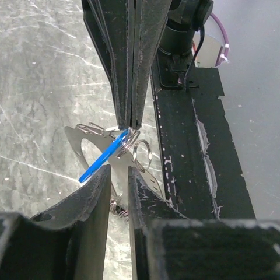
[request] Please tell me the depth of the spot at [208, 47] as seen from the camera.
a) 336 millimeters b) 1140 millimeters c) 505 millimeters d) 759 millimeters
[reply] c
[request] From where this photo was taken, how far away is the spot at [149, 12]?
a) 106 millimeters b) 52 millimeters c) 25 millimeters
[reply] a
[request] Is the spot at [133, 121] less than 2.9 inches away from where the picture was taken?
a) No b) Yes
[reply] a
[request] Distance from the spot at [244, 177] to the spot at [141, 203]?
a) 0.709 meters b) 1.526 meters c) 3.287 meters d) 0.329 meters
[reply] d
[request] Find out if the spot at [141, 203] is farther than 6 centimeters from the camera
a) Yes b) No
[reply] a
